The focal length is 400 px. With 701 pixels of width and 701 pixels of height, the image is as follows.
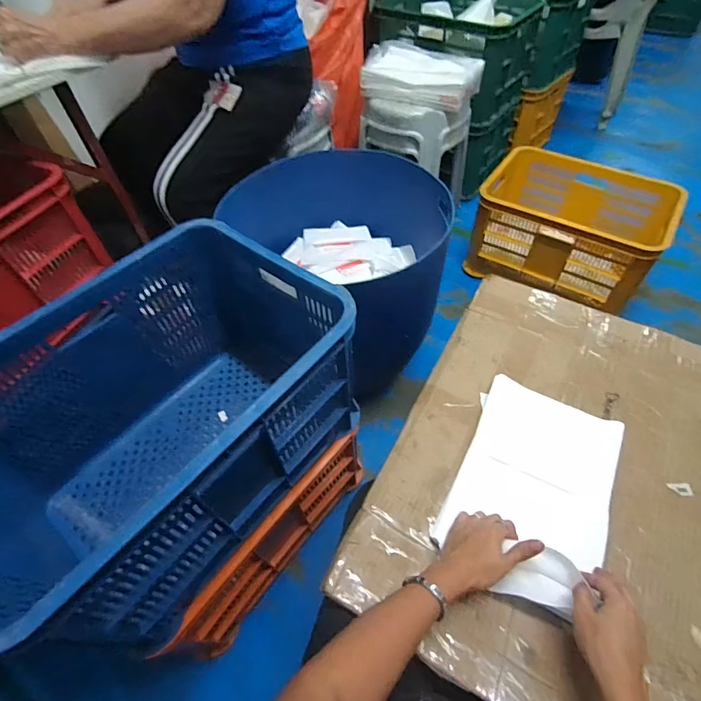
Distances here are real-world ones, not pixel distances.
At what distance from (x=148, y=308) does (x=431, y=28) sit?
4.318ft

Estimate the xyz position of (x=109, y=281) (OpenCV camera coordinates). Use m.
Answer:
(-0.363, -0.104, 0.604)

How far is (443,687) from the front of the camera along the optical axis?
47.8 cm

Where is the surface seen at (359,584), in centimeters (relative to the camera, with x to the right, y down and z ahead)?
(1.1, 29.7, 51.0)

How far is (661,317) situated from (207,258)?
1.306 m

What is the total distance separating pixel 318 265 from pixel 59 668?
38.98 inches

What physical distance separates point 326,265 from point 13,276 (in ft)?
2.116

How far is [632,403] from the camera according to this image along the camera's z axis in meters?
0.684

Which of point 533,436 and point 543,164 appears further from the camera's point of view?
point 543,164

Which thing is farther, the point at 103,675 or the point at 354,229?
the point at 354,229

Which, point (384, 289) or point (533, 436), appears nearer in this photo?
point (533, 436)

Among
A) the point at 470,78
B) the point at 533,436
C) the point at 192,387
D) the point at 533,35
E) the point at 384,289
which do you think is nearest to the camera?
the point at 533,436

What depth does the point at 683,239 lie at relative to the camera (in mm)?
1500

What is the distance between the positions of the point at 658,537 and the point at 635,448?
13.3cm

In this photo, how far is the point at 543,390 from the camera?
0.709m

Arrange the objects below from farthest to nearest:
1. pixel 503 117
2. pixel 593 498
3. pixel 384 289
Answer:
pixel 503 117 > pixel 384 289 > pixel 593 498

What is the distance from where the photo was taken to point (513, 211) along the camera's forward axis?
1.172 meters

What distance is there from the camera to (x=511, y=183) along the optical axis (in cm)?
142.1

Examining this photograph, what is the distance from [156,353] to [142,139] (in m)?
0.681

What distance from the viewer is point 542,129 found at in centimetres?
169.8

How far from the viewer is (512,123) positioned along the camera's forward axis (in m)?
1.569

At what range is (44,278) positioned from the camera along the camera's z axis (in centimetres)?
79.4

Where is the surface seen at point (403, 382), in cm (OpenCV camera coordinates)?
(14.4, 8.8, 108.3)
